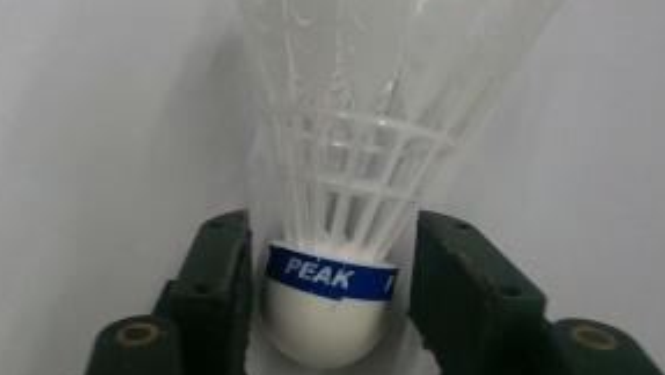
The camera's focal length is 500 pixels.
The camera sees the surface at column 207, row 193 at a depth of 12.2 centimetres.
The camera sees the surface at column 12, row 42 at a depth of 13.2 centimetres.
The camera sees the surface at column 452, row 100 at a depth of 7.6 centimetres.
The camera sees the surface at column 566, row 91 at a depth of 13.4 centimetres.
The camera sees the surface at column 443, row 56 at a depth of 7.3 centimetres.
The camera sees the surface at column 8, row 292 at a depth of 11.2 centimetres.
